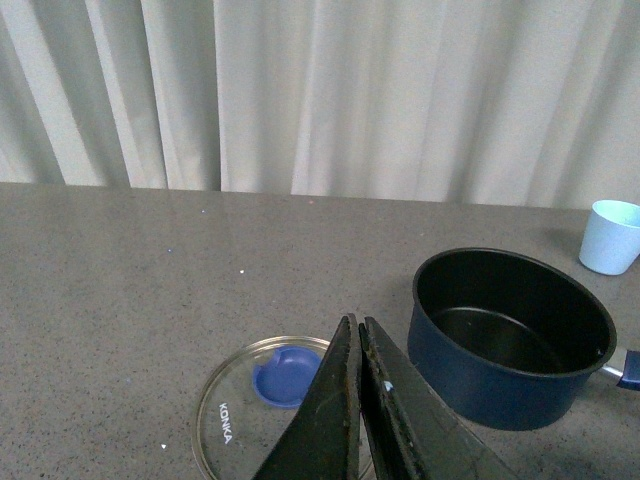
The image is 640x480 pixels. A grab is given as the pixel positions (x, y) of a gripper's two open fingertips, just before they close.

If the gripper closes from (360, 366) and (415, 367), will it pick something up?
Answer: No

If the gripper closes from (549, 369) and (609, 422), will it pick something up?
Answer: Yes

